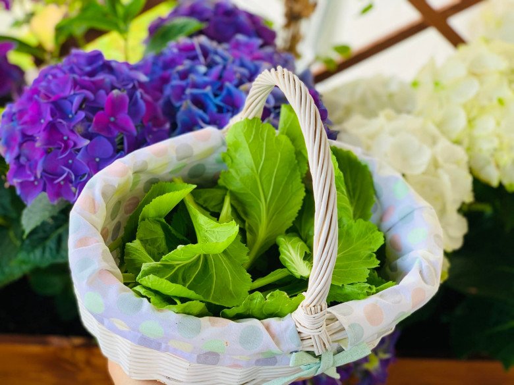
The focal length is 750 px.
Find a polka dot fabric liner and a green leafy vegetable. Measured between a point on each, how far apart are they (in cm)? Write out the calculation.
Polka dot fabric liner: at (248, 333), depth ≈ 50.2 cm
Green leafy vegetable: at (261, 182), depth ≈ 60.9 cm
Difference in the image plane ≈ 10.2 cm
Depth difference = 60.9 − 50.2 = 10.7 cm
Distance = √(difference in the image plane² + depth difference²) = √(10.2² + 10.7²) = 14.8 cm
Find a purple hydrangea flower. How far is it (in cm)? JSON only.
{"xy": [211, 81], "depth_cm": 69.3}
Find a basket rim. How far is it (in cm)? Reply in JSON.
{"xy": [285, 348], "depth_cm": 50.6}
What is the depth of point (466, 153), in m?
0.741
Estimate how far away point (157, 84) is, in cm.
72.5
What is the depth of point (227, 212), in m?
0.605
